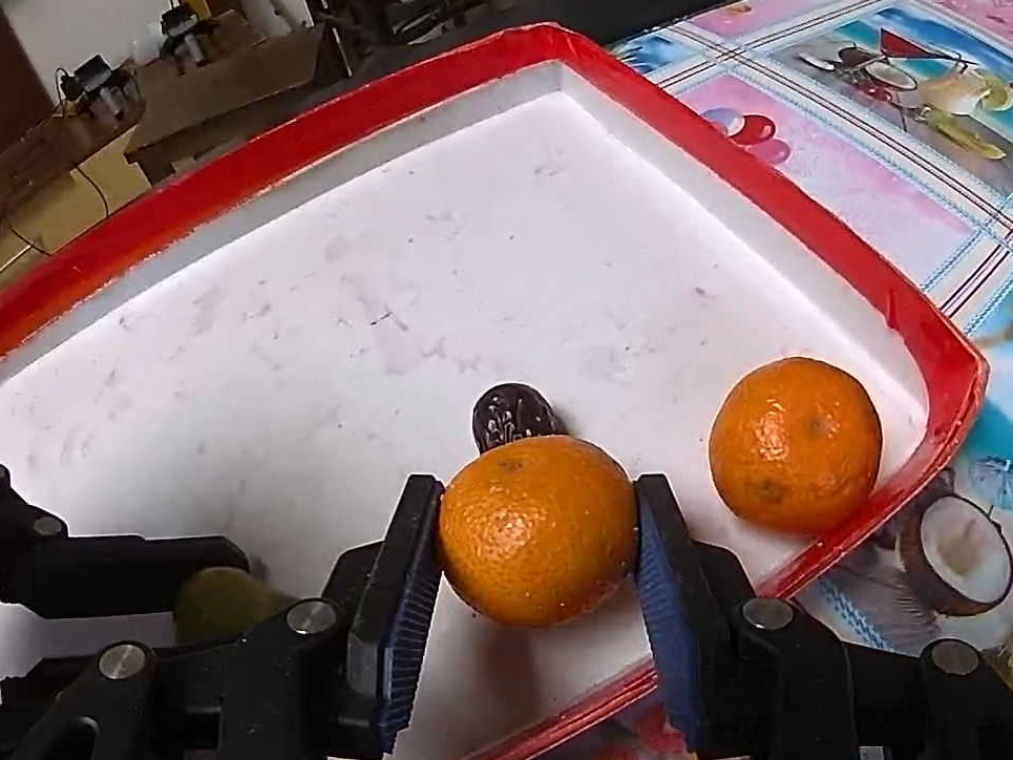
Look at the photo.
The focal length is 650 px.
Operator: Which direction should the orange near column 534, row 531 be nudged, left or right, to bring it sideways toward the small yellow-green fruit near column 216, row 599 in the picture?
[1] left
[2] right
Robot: [1]
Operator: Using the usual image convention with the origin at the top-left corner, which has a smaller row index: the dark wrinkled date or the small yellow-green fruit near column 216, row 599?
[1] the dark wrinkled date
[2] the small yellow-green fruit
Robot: [1]
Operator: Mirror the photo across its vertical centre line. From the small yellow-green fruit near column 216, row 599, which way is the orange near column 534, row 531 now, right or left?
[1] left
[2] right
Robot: [1]
